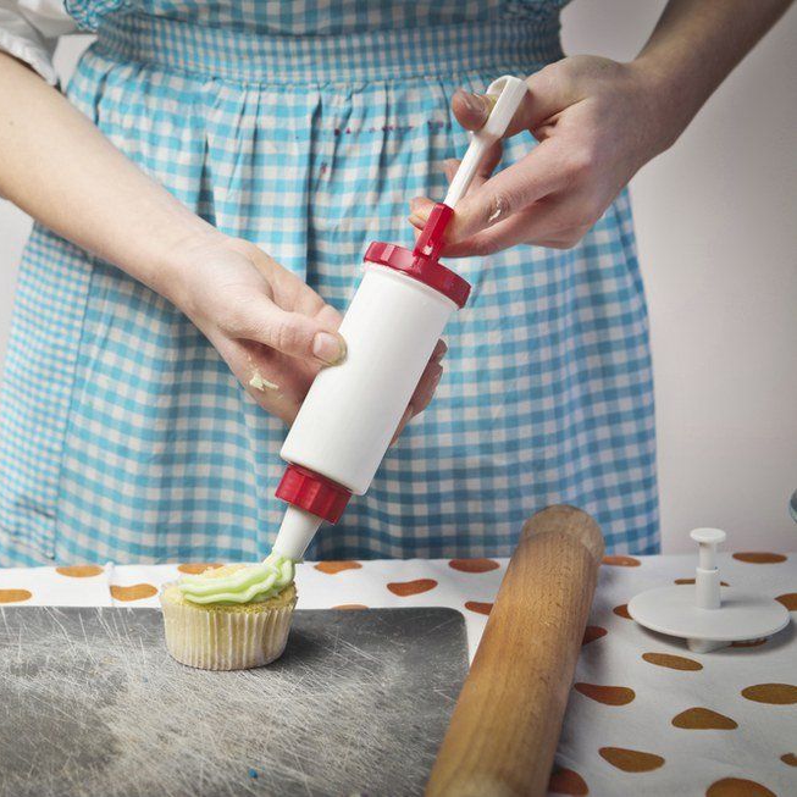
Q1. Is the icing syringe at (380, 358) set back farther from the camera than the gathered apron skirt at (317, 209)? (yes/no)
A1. no

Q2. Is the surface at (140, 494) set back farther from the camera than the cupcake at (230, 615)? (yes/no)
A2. yes

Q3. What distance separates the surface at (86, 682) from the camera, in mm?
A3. Somewhere near 849 mm.

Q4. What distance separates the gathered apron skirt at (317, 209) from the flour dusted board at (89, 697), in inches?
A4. I get 13.8 in.

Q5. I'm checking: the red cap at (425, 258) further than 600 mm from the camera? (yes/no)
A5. yes

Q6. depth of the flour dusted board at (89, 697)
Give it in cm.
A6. I'd estimate 83.5 cm.

